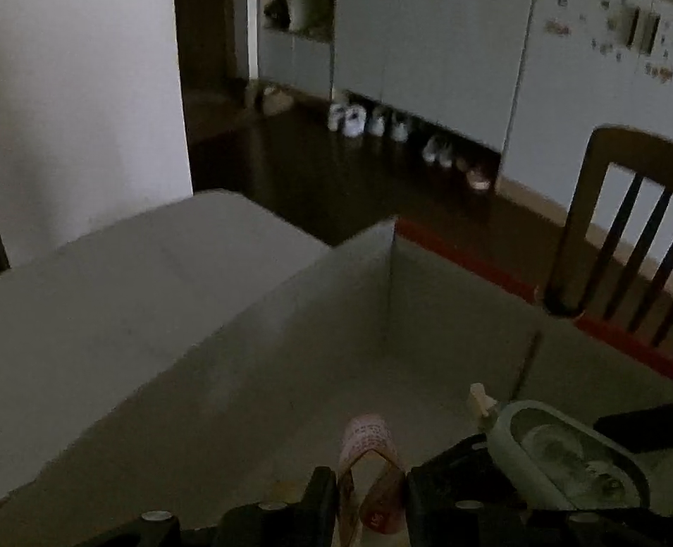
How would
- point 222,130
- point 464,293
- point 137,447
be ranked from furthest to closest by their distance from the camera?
point 222,130
point 464,293
point 137,447

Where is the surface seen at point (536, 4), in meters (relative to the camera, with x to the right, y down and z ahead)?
(0.661, -0.958, 1.566)

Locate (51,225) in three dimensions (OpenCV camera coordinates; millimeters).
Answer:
(-663, -131, 1101)

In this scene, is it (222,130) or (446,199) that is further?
(222,130)

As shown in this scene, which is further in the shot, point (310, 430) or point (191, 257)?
point (191, 257)

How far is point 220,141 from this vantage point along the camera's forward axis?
7.926ft

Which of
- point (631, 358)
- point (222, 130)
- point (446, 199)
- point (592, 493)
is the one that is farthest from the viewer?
point (222, 130)

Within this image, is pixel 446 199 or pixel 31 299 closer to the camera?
pixel 31 299

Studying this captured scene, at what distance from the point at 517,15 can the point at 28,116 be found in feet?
5.101

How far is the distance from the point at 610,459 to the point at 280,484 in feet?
0.563

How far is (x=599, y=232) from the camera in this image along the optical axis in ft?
5.712

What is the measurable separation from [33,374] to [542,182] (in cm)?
187.4

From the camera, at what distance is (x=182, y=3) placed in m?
2.500

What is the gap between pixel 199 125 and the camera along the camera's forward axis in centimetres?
255.6

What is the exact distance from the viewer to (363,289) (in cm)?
30.8

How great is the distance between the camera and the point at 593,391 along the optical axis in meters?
0.256

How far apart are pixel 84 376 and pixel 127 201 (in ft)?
3.221

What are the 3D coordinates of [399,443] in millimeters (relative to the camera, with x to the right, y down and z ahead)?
(38, 101, 303)

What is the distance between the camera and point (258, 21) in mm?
2718

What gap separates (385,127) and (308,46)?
60.8 cm

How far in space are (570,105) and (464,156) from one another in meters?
0.593

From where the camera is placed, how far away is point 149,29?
3.420 feet

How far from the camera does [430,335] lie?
322 mm
